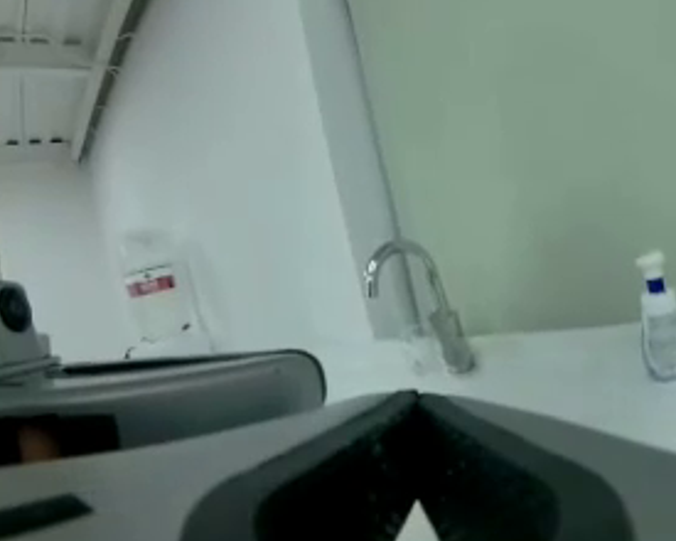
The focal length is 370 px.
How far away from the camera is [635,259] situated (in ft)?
1.742

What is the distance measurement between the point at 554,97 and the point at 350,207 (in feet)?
1.652

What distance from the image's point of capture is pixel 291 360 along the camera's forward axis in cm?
12.0

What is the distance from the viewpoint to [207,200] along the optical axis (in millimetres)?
1360

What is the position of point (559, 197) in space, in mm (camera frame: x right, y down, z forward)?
(419, -133, 614)

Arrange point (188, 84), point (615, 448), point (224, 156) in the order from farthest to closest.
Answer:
point (188, 84), point (224, 156), point (615, 448)

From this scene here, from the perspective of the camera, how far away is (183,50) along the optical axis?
4.526 feet

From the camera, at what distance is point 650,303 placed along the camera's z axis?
346mm

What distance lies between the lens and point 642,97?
0.451 metres

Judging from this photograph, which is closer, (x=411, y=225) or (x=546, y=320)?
(x=546, y=320)

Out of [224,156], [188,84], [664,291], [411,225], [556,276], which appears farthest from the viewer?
[188,84]

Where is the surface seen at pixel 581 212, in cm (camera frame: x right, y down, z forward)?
(45.1, -10.0, 58.8)

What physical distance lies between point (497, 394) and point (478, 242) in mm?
372

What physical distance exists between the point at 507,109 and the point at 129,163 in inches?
90.24

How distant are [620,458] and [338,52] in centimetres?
101.7

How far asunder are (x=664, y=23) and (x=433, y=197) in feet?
1.977

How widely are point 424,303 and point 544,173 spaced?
435mm

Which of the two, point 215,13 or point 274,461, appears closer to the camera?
point 274,461

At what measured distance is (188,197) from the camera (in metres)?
1.507

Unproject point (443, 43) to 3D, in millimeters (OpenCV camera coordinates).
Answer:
(220, -513, 714)

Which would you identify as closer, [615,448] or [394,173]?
[615,448]

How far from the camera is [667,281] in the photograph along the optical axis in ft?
1.623

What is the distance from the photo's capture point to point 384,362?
2.472ft
